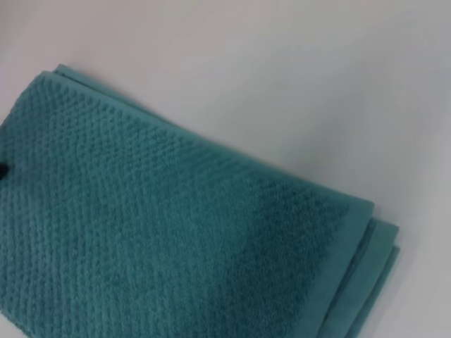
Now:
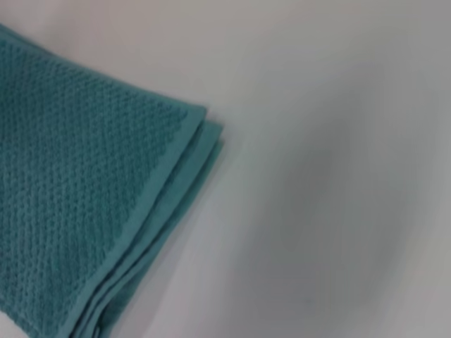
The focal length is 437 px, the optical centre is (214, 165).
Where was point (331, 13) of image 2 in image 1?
[349, 40]
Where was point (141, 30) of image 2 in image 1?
[164, 46]
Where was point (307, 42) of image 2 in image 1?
[324, 67]
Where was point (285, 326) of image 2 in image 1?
out of view
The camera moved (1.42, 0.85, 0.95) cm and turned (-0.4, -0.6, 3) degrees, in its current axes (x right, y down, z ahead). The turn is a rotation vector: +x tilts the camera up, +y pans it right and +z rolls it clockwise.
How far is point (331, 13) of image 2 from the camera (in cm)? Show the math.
Match in image 1: (349, 40)
Lens distortion: small
Without the rotation = (349, 40) rotated by (0.4, 0.6, -3) degrees = (347, 29)
Disparity in x = 347 − 331 = 16 px
Pixels from centre = 347 − 214 = 133 px
Depth = (focal length × move right − pixels from centre × move ahead) ÷ disparity = (437 × 1.42 − 133 × 0.95) ÷ 16 = (620.54 − 126.35) ÷ 16 = 494.19 ÷ 16 = 30.9 cm
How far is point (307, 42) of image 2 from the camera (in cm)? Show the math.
Match in image 1: (324, 67)
Lens distortion: small
Without the rotation = (324, 67) rotated by (0.4, 0.6, -3) degrees = (324, 58)
Disparity in x = 324 − 307 = 17 px
Pixels from centre = 324 − 214 = 110 px
Depth = (focal length × move right − pixels from centre × move ahead) ÷ disparity = (437 × 1.42 − 110 × 0.95) ÷ 17 = (620.54 − 104.5) ÷ 17 = 516.04 ÷ 17 = 30.4 cm
